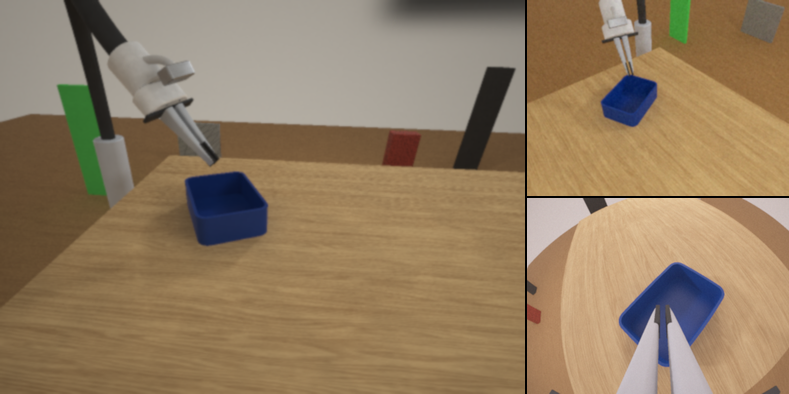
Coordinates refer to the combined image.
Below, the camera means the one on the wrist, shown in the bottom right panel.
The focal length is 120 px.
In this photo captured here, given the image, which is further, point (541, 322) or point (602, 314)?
point (541, 322)

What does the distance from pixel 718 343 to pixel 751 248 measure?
34.8cm

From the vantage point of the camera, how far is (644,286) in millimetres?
292

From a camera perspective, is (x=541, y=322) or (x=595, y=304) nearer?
(x=595, y=304)

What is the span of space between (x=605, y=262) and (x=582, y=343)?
25.5 centimetres

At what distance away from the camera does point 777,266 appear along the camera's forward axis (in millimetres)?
257

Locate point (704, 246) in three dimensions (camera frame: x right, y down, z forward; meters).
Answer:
(0.142, -0.152, 0.327)

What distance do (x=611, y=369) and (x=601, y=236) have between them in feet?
1.648

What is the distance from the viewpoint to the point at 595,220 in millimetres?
576

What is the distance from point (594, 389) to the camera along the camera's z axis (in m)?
0.191

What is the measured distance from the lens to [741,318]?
21.8cm

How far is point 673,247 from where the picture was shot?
0.341 m

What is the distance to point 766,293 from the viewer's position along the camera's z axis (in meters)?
0.229

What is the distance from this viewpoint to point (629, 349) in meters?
0.228

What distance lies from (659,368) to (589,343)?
17.7cm

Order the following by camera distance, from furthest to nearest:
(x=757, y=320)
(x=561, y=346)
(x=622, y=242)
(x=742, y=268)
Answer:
(x=561, y=346), (x=622, y=242), (x=742, y=268), (x=757, y=320)

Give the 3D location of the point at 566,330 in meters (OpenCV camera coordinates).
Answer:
(-0.270, 0.099, 0.270)
